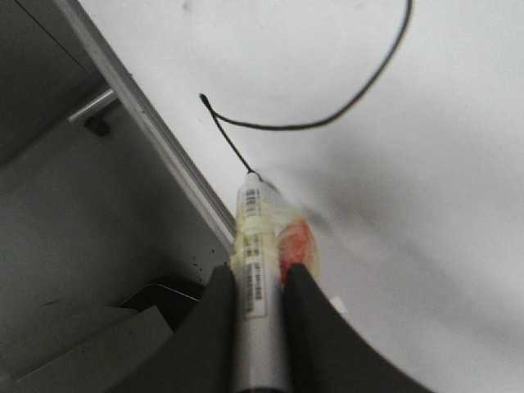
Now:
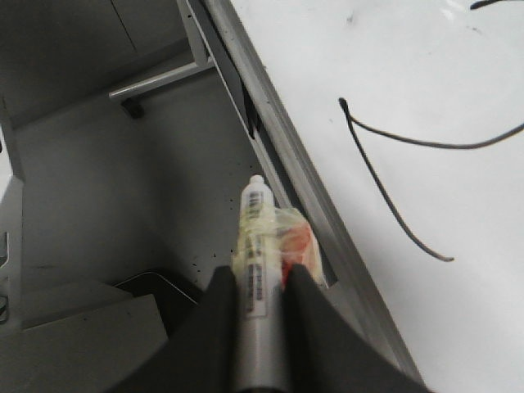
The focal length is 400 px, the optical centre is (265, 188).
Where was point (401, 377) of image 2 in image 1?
on the gripper
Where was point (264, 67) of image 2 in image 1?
[131, 75]
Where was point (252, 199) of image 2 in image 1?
moved
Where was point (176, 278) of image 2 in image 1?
[180, 283]
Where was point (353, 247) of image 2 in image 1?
hidden
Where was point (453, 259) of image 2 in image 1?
hidden
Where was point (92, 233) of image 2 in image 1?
[89, 260]
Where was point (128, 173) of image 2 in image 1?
[109, 192]
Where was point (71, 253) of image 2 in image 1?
[74, 284]
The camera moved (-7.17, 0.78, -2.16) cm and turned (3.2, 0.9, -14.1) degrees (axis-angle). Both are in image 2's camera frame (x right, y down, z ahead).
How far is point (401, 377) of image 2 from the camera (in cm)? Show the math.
Match in image 1: it moves with the camera, so can't triangulate
Estimated depth ≈ 6.5 cm
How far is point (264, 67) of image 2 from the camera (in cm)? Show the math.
Match in image 1: (131, 75)
Lens distortion: small
With the camera's turn undone = (131, 75) rotated by (-3.2, -0.9, 14.1) degrees = (155, 69)
Disparity in x = 155 − 264 = -109 px
Pixels from centre = 155 − 265 = -110 px
Depth = (focal length × move right − pixels from centre × move ahead) / disparity = (400 × (-7.17) − (-110) × (-2.16)) / (-109) = (-2868 − 237.6) / (-109) = -3105.6 / (-109) = 28.5 cm
